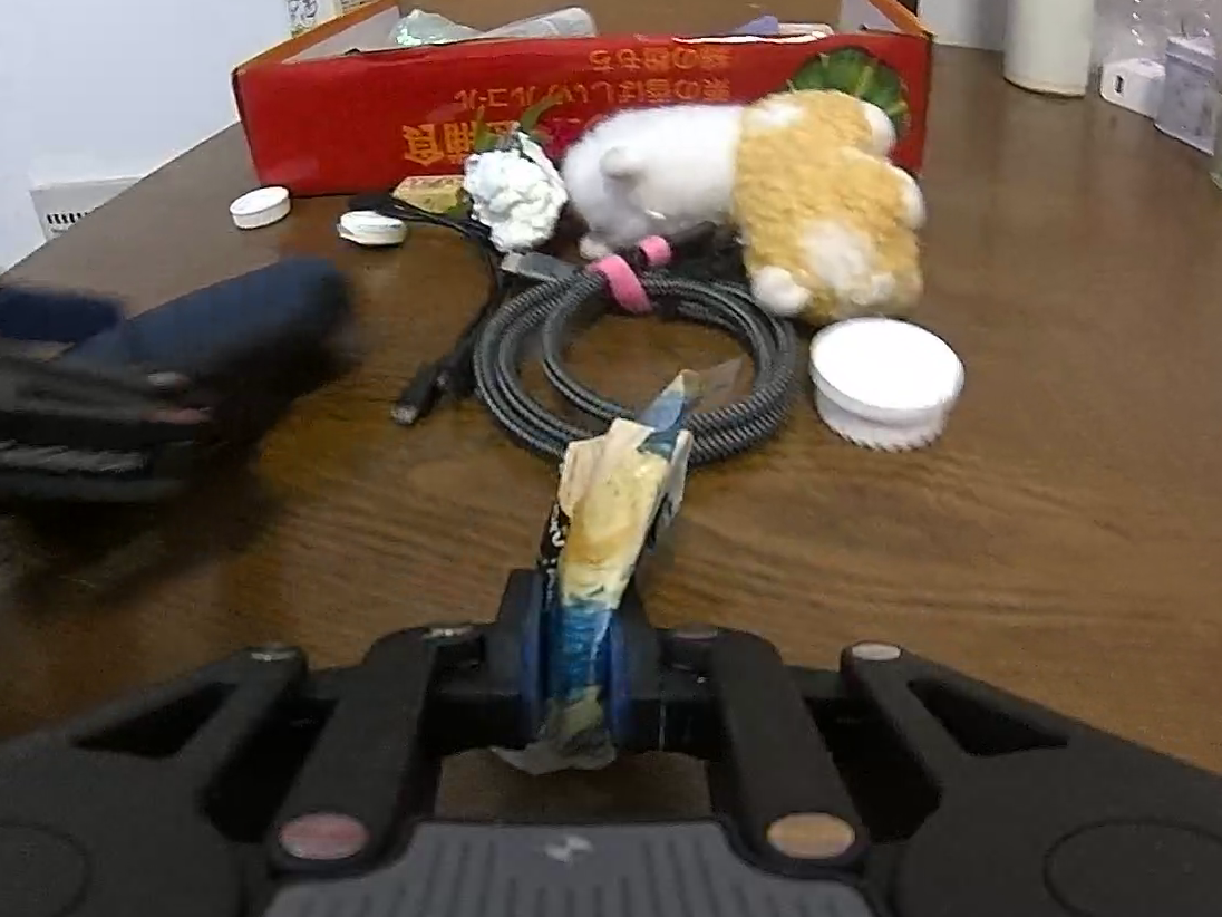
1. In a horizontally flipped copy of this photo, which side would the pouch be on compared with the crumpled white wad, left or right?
right
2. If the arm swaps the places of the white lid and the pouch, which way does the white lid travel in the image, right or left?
left
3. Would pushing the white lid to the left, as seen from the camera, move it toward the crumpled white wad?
yes
